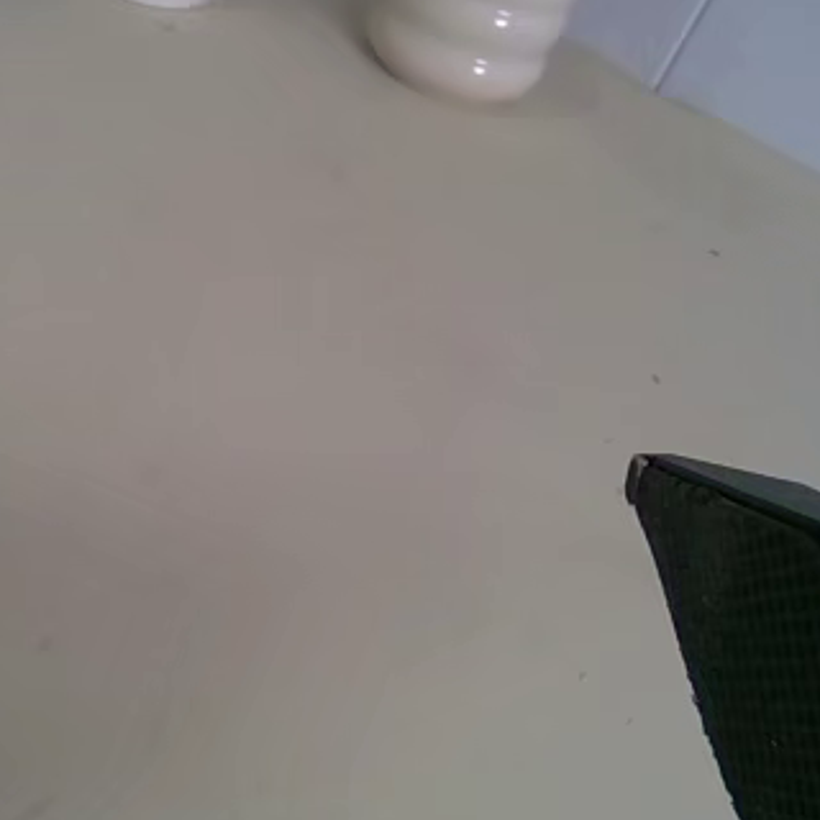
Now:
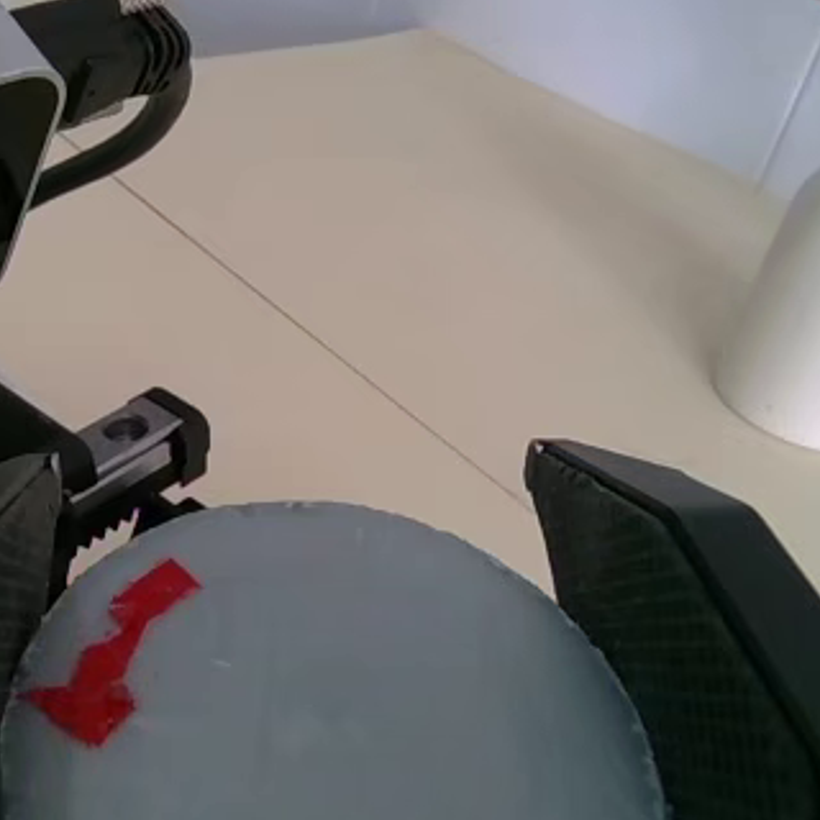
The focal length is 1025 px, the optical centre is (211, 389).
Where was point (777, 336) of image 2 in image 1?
out of view
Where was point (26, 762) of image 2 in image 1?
out of view
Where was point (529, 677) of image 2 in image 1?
out of view
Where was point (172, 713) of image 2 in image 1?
out of view
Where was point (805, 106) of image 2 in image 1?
out of view
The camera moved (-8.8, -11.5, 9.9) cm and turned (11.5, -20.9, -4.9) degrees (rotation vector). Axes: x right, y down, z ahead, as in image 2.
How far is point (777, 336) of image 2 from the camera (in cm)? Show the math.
Same point in image 1: out of view, so can't triangulate
Depth ≈ 44.7 cm
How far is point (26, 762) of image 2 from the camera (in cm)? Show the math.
Same point in image 1: out of view, so can't triangulate
Depth ≈ 7.2 cm
